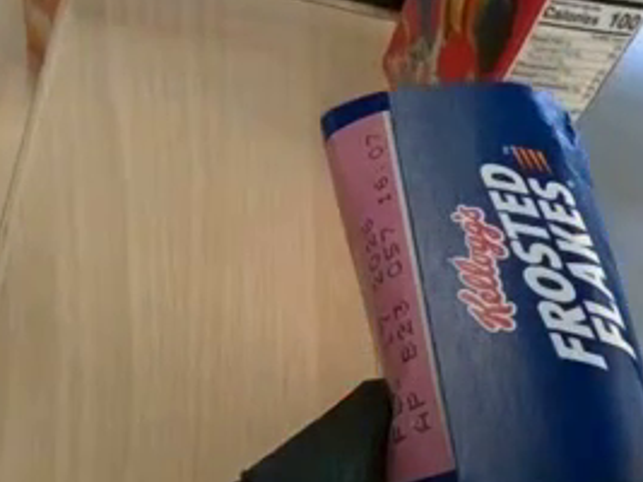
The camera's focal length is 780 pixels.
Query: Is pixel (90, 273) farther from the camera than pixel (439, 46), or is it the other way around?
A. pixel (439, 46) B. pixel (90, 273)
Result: A.
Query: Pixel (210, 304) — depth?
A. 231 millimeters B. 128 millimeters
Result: A.
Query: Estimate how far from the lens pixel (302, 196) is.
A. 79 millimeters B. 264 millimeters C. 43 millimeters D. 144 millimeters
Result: B.
